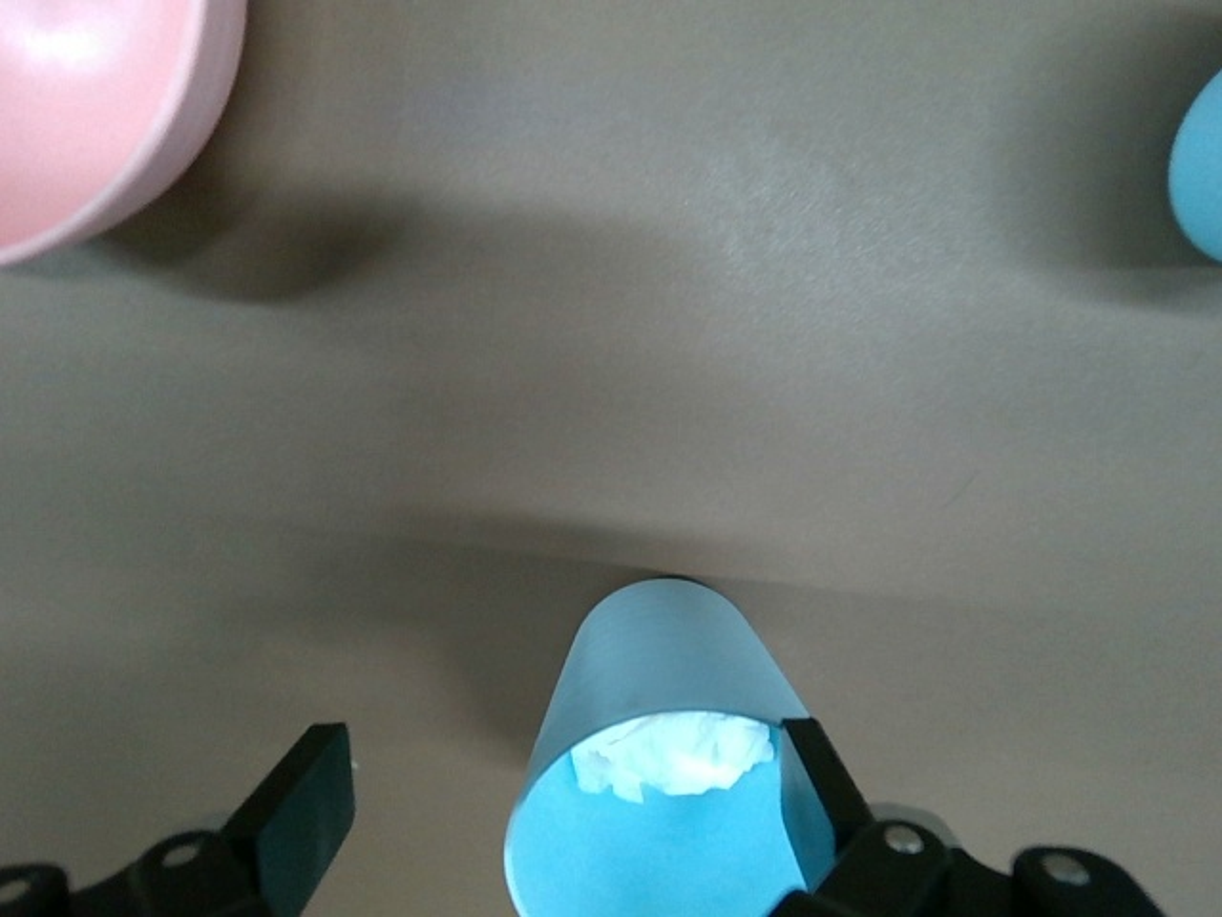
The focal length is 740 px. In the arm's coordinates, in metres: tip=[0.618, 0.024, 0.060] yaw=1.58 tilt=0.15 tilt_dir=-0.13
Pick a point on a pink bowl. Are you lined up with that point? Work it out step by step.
Pink bowl: pixel (117, 86)
Where the gripper would land: (571, 689)
Offset right in the image ≈ -0.106 m
Offset up in the image ≈ 0.142 m
Image right, in the arm's axes = (cos(yaw), sin(yaw)) = (cos(1.58), sin(1.58)) = (-0.009, 1.000)
Image up, in the arm's axes = (-sin(yaw), cos(yaw)) = (-1.000, -0.009)
Move = offset right × image right + offset up × image up = -0.106 × (-0.009, 1.000) + 0.142 × (-1.000, -0.009) = (-0.141, -0.107) m
Goal = tip + move = (0.618, 0.024) + (-0.141, -0.107) = (0.477, -0.083) m
Length of the move = √((-0.141)² + (-0.107)²) = 0.177 m
Lined up (within 0.02 m)? 0.177 ≥ 0.02, so no
